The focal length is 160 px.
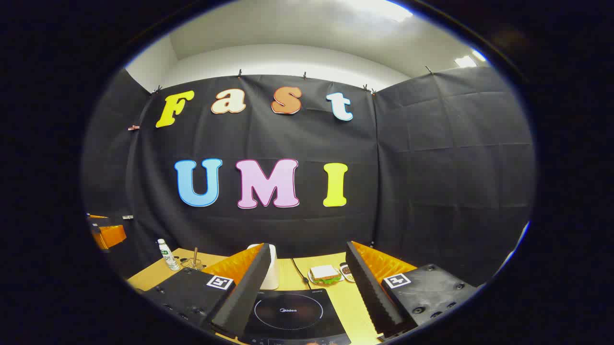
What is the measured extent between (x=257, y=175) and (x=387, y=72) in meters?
2.064

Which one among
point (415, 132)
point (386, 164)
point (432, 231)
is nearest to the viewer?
point (432, 231)

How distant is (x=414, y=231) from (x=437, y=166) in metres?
0.474

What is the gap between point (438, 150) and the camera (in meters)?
0.639

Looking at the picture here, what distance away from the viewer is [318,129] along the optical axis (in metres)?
0.964

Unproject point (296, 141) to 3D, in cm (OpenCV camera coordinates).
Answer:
(-6.8, -24.4, 91.7)

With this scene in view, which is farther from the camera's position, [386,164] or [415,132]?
[386,164]

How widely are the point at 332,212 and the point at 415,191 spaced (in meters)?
0.557

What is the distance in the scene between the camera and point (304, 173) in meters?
0.922

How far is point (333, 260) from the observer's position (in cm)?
69.2

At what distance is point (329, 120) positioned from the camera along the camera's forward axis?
99.1cm

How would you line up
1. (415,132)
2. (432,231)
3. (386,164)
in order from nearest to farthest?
1. (432,231)
2. (415,132)
3. (386,164)

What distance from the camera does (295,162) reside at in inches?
35.84

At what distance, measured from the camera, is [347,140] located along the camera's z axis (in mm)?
1024

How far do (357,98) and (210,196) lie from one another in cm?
134.6

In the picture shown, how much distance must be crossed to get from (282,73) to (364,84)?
78.6 centimetres

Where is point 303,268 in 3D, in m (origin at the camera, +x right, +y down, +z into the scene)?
(-0.022, 0.513, 0.639)

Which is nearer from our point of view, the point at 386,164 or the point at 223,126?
the point at 223,126

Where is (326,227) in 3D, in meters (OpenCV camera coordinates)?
(0.123, 0.374, 0.947)

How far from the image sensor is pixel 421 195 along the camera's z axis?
2.407ft

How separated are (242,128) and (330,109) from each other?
619mm

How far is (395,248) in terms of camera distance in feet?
2.727
